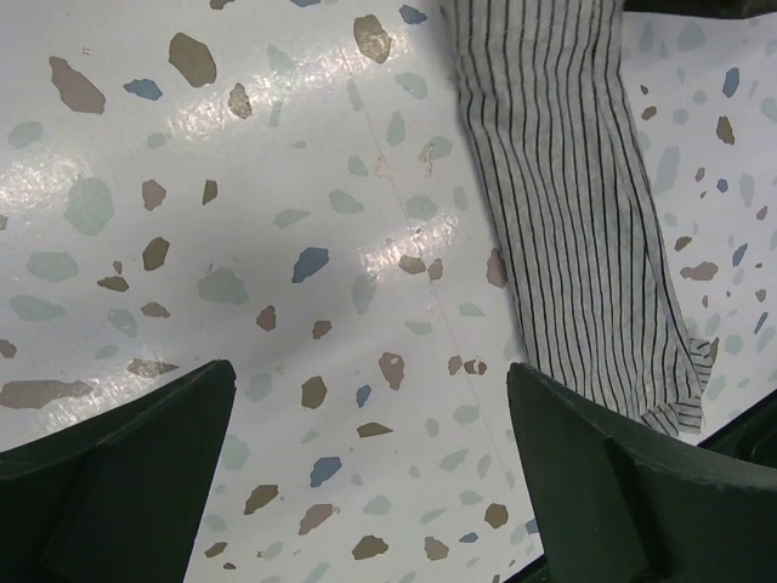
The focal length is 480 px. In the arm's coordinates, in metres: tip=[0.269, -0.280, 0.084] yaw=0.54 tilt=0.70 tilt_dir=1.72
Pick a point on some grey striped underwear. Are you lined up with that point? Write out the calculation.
Grey striped underwear: at (546, 114)
Going straight down, the gripper lands at: (327, 319)
Gap right in the image ≈ 0.109 m
Gap up in the image ≈ 0.094 m
Image right, in the arm's axes = (cos(yaw), sin(yaw)) = (cos(0.54), sin(0.54)) = (0.858, 0.514)
Image up, in the arm's axes = (-sin(yaw), cos(yaw)) = (-0.514, 0.858)
Move = gap right × image right + gap up × image up = 0.109 × (0.858, 0.514) + 0.094 × (-0.514, 0.858) = (0.045, 0.137) m
Goal = tip + move = (0.269, -0.280) + (0.045, 0.137) = (0.314, -0.143) m
Length of the move = √(0.045² + 0.137²) = 0.144 m
Lined up (within 0.02 m)? 0.144 ≥ 0.02, so no
